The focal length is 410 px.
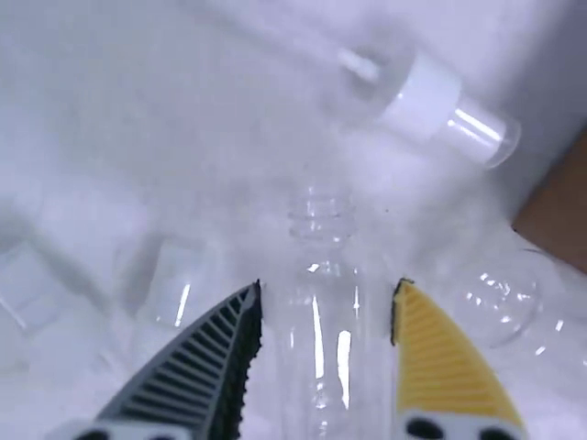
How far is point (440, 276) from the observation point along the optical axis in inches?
5.96

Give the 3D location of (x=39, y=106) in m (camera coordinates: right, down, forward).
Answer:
(-0.076, -0.035, 0.124)

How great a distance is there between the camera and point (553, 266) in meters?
0.153

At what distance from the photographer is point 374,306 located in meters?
0.152

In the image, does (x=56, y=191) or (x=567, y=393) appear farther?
(x=567, y=393)

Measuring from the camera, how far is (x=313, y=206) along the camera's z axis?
0.140m

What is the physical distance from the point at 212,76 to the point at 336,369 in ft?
0.356

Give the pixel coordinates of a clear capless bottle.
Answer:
[323,276]

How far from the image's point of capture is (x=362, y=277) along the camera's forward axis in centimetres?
14.9

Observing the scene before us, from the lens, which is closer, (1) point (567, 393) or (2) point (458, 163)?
(2) point (458, 163)

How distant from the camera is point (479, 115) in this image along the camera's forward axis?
0.133 metres

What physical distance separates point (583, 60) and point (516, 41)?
0.078 ft

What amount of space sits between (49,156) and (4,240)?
3.3 cm

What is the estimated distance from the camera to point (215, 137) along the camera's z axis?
13.0 cm

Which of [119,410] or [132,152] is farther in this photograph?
[132,152]

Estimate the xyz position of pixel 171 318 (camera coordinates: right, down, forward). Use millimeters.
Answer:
(-44, 34, 149)

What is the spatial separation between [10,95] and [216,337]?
0.311 feet

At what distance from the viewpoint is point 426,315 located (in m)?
0.106
